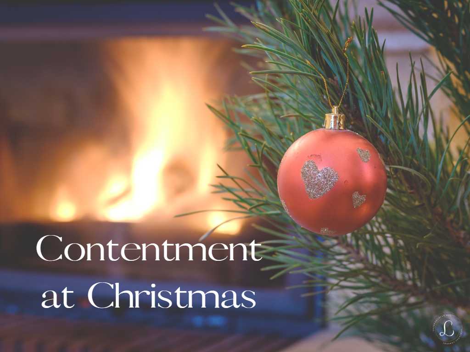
- need width of the christmas ornament
Give it in inches.
- About 2.4 inches
- How long is the christmas ornament in reality, in inches?
- About 4.3 inches
- the silver glitter heart @ (317, 179), width
Give it in inches.
- About 0.8 inches
- At what distance from the camera does the gold ornament hanging loop appear, in inches?
- About 15.4 inches
- Check the length of the gold ornament hanging loop. Give it in inches.
- About 1.7 inches
